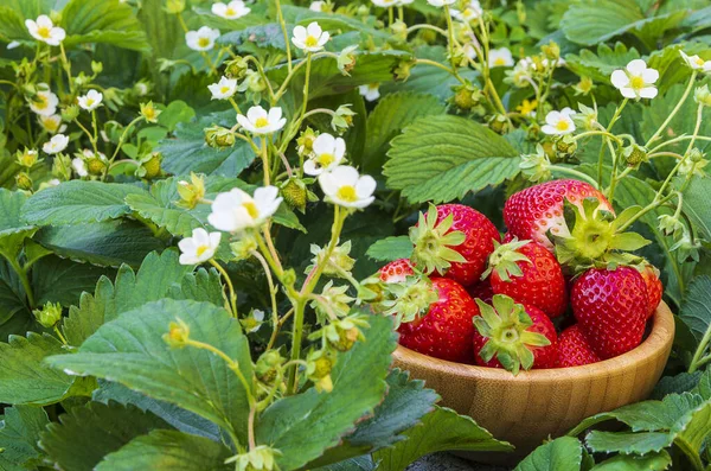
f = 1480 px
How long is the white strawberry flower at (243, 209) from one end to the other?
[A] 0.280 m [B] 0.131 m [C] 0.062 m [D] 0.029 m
[D]
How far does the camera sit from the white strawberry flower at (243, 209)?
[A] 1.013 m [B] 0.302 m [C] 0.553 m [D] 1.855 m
[C]
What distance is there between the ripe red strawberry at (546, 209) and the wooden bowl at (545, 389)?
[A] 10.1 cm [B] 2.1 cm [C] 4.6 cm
[A]
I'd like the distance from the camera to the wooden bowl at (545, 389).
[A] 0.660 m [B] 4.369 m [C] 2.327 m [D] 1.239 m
[A]
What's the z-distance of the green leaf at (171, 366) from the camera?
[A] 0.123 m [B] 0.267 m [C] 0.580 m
[C]
